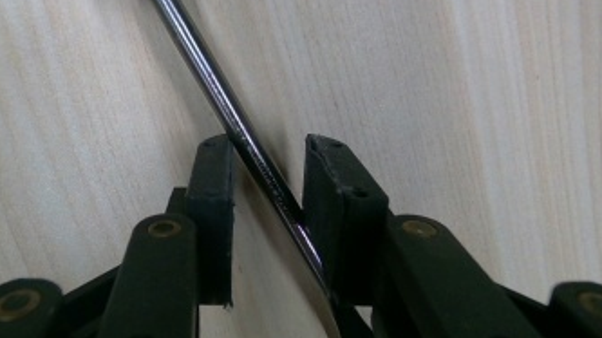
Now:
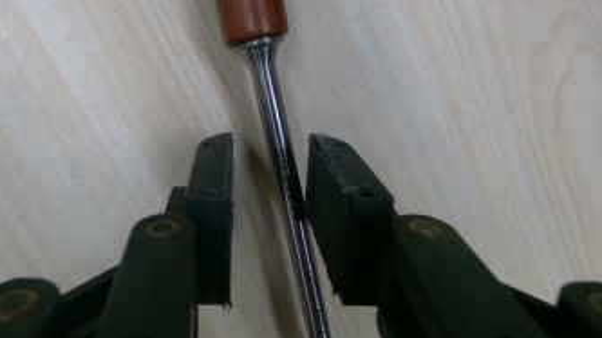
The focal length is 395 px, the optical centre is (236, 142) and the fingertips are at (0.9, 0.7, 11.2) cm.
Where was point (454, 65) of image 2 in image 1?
[538, 25]
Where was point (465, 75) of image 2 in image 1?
[547, 37]
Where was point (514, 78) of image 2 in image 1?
[597, 51]
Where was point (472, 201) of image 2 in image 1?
[526, 190]
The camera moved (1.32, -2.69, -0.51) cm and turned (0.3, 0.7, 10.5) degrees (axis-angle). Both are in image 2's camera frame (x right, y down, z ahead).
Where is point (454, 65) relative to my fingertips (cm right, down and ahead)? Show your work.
Same point in image 1: (538, 25)
Lens distortion: small
Corrected for the turn = (538, 25) rotated by (-0.3, -0.7, -10.5) degrees = (504, -24)
Disparity in y = -24 - 65 = -89 px
Pixels from centre = -24 - 142 = -166 px
Depth = (focal length * move down - pixels from centre * move ahead) / disparity = (395 * (-2.69) - (-166) * (-0.51)) / (-89) = (-1062.55 - 84.66) / (-89) = -1147.21 / (-89) = 12.9 cm
Right of the camera = (x - centre x) * depth / focal length = (454 - 236) * 12.9 / 395 = 7.1 cm
Down from the camera = (y - centre y) * depth / focal length = (65 - 142) * 12.9 / 395 = -2.5 cm
From the fingertips = (right, down, depth) - fingertips = (7.1, -2.5, 12.9) - (0.9, 0.7, 11.2) = (6.2, -3.2, 1.7) cm
Would closing now pinch that exact spot? no
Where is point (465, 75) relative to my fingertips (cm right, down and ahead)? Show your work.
Same point in image 1: (547, 37)
Lens distortion: small
Corrected for the turn = (547, 37) rotated by (-0.3, -0.7, -10.5) degrees = (515, -14)
Disparity in y = -14 - 75 = -89 px
Pixels from centre = -14 - 142 = -156 px
Depth = (focal length * move down - pixels from centre * move ahead) / disparity = (395 * (-2.69) - (-156) * (-0.51)) / (-89) = (-1062.55 - 79.56) / (-89) = -1142.11 / (-89) = 12.8 cm
Right of the camera = (x - centre x) * depth / focal length = (465 - 236) * 12.8 / 395 = 7.4 cm
Down from the camera = (y - centre y) * depth / focal length = (75 - 142) * 12.8 / 395 = -2.2 cm
From the fingertips = (right, down, depth) - fingertips = (7.4, -2.2, 12.8) - (0.9, 0.7, 11.2) = (6.5, -2.9, 1.6) cm
Would closing now pinch that exact spot? no
